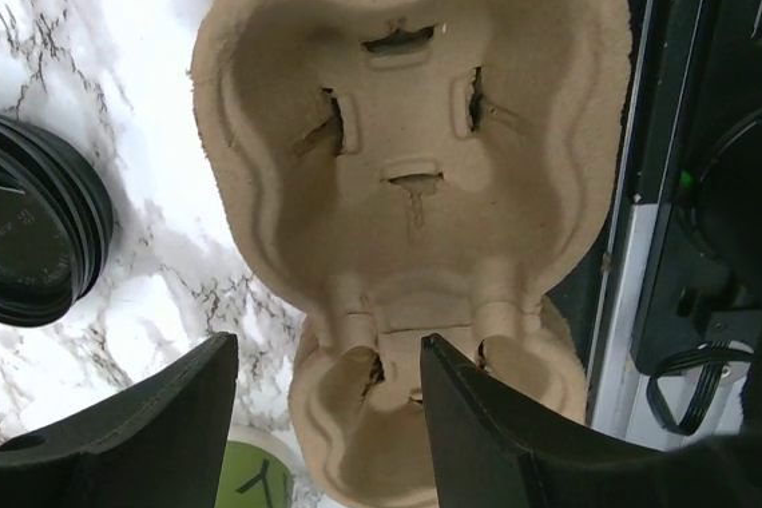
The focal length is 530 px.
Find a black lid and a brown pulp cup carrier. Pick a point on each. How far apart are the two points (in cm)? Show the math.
Black lid: at (16, 211), depth ≈ 21.3 cm
Brown pulp cup carrier: at (408, 114), depth ≈ 16.8 cm
Gap in the image plane ≈ 15.8 cm
Depth gap = 21.3 - 16.8 = 4.5 cm
Total distance = √(gap in the image plane² + depth gap²) = √(15.8² + 4.5²) = 16.4 cm
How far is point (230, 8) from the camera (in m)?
0.12
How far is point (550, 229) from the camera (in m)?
0.15
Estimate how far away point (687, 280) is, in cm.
21.9
